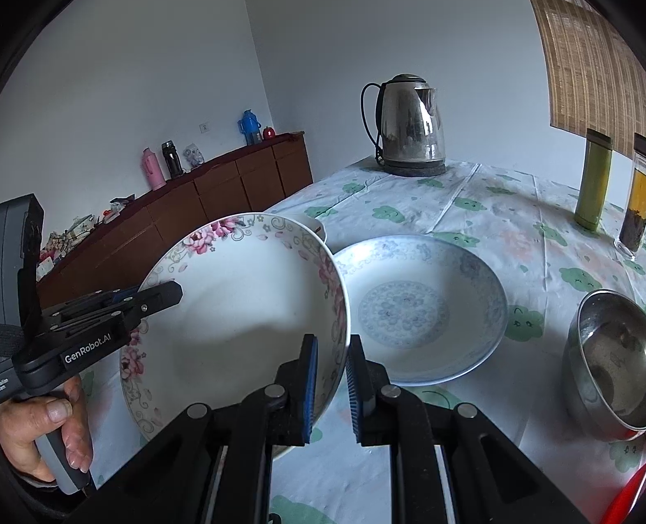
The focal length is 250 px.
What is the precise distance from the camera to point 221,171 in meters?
1.77

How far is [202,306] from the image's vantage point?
0.591ft

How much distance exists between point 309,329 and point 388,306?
0.10 metres

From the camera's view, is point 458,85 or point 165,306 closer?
point 165,306

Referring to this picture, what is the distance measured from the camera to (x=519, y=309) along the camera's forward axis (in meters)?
0.19

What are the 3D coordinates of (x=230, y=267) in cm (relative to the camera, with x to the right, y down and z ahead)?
(-7.3, 0.3, 19.0)

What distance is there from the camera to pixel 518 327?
0.17 meters

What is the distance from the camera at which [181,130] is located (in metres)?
1.77

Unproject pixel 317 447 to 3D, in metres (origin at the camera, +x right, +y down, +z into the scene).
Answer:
(-0.004, 0.124, 0.135)

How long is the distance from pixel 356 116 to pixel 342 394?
2.14 m

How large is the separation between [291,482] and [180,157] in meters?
2.40

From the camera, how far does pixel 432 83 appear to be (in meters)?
1.29

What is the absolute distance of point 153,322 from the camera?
0.16 metres

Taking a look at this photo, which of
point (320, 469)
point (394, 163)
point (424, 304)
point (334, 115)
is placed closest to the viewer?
point (320, 469)

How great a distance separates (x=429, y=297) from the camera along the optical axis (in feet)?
0.73

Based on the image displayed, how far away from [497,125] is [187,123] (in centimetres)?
243.6

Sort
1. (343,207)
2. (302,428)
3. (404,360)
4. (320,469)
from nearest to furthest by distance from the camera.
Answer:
(302,428) → (320,469) → (404,360) → (343,207)

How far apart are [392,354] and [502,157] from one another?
1.75 meters

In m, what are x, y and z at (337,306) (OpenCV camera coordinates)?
(0.008, 0.024, 0.133)

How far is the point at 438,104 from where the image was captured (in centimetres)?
136.3

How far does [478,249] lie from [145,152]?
2.18m

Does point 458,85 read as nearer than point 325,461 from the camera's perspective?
No

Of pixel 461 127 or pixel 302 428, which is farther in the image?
pixel 461 127
